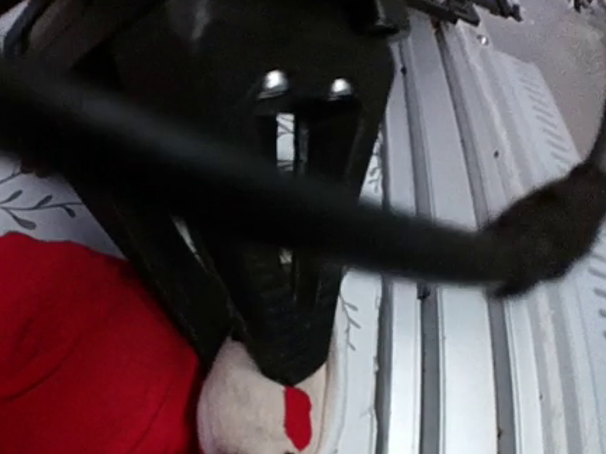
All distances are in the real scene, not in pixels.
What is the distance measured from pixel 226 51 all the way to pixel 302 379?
0.071 m

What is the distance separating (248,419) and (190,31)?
0.237 ft

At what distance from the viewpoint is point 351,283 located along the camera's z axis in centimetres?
15.2

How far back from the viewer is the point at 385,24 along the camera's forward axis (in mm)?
96

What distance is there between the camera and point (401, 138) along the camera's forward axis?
206 millimetres

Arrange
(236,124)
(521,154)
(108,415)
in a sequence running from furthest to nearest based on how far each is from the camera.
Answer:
(521,154) → (108,415) → (236,124)

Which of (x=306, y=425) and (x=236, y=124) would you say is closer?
(x=236, y=124)

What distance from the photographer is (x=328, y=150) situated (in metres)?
0.107

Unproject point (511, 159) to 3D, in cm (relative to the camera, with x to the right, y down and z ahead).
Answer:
(10.4, -3.4, 22.2)

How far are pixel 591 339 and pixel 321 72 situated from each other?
0.506 feet

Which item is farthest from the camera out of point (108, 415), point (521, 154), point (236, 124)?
point (521, 154)

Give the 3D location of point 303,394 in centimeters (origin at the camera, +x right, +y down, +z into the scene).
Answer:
(0.1, 3.7, 10.2)

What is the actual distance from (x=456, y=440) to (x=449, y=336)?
0.035m

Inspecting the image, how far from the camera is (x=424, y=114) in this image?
0.734 ft

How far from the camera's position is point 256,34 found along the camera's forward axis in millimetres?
71

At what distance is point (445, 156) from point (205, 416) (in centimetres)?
15.9

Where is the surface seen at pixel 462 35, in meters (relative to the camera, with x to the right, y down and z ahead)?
(0.111, -0.131, 0.300)

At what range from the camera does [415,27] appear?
0.950ft

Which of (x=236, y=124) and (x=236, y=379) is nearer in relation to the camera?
(x=236, y=124)

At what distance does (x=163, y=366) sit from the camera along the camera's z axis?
0.348 ft

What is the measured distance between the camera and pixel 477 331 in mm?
153

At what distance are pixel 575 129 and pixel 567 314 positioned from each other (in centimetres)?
15.9

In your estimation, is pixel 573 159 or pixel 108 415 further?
pixel 573 159
